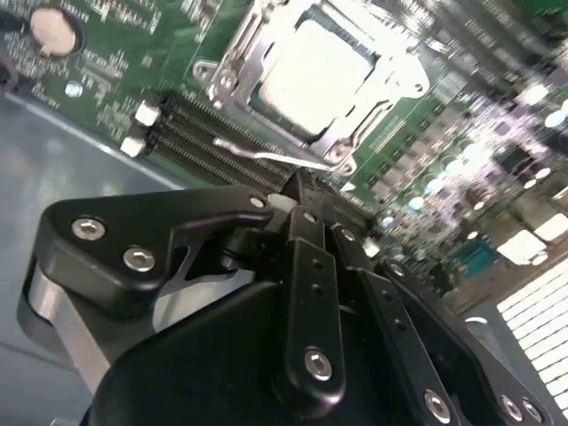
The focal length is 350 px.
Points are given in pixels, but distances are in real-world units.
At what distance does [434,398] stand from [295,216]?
2.60 inches

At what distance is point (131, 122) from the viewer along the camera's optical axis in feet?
0.630

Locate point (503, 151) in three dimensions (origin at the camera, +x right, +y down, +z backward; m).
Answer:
(0.123, -0.034, -0.195)

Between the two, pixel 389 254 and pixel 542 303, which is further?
pixel 389 254

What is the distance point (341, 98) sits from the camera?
175mm

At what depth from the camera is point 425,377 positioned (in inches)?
2.75

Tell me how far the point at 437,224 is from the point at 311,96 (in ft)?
0.386

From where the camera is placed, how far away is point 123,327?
0.067 m

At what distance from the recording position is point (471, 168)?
20.0cm

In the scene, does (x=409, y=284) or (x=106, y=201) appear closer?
(x=106, y=201)

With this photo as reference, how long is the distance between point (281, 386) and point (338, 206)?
16.4cm

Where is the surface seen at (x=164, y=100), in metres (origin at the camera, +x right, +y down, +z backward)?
(-0.057, -0.054, -0.171)

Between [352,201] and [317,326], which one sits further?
[352,201]

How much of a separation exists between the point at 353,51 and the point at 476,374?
0.139 m

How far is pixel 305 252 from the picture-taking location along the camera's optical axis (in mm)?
95

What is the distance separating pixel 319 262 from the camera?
0.094 meters

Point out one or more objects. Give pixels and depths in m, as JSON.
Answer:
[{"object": "cpu cover", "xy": [350, 133], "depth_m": 0.186}]

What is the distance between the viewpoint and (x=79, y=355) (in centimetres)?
6.7
